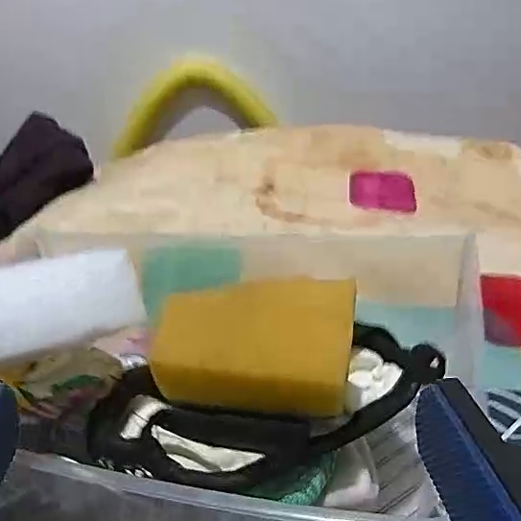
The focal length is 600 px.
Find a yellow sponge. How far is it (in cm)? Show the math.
Location: (265, 346)
Endpoints: (154, 334), (350, 350)
Size in the image = sqrt((350 - 154)^2 + (350 - 334)^2) = 197 px
Real size ≈ 6.7 cm
Distance = focal length * real size / size in the image = 600 * 6.7 / 197 = 20.4 cm
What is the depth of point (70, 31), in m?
1.51
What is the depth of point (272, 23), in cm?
143.2
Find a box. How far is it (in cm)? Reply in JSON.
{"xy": [419, 286], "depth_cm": 28.2}
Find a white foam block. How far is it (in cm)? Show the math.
Location: (35, 308)
Endpoints: (15, 265), (32, 357)
Size in the image = sqrt((32 - 15)^2 + (357 - 265)^2) = 94 px
Real size ≈ 3.1 cm
Distance = focal length * real size / size in the image = 600 * 3.1 / 94 = 19.8 cm
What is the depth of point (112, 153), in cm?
167.5
